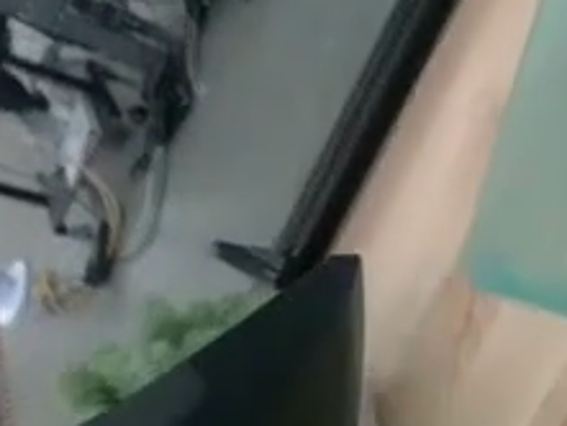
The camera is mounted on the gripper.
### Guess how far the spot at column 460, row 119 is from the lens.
42.1 cm

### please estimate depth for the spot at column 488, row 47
41.6 cm

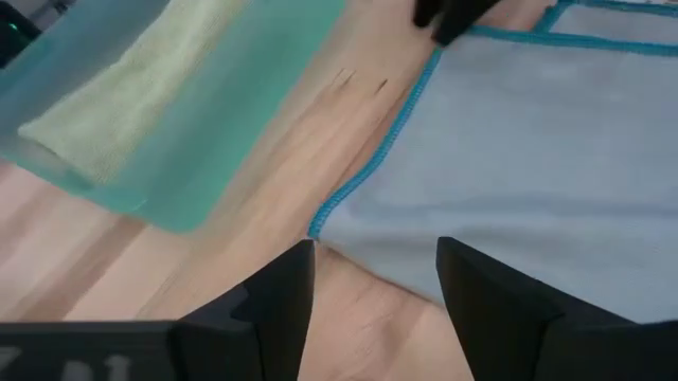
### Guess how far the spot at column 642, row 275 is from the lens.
13.4 cm

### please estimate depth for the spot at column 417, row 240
16.7 cm

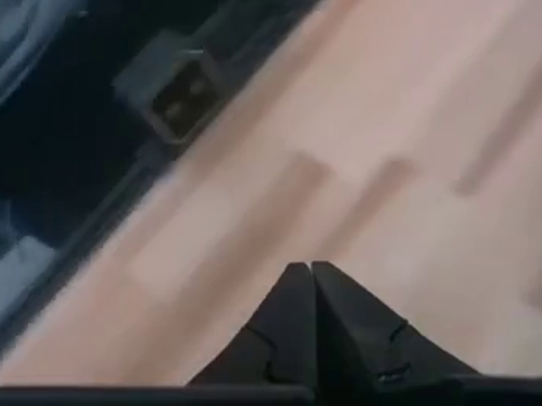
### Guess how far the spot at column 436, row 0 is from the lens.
29.0 cm

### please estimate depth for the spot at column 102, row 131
31.5 cm

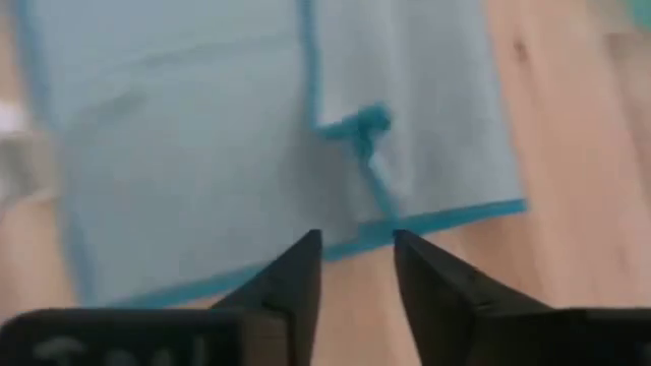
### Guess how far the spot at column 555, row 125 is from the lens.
16.6 cm

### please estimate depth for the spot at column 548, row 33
16.9 cm

